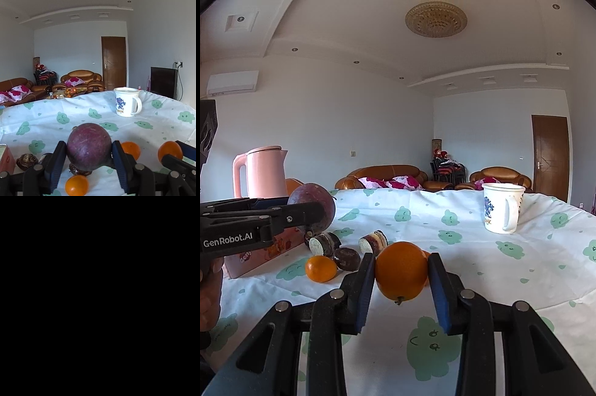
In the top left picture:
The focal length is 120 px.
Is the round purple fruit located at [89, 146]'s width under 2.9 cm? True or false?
False.
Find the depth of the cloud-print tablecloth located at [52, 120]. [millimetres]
424
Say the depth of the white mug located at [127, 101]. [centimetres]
41.2
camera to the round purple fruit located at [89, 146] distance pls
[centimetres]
10.2
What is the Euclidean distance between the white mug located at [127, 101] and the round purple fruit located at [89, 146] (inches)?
13.6
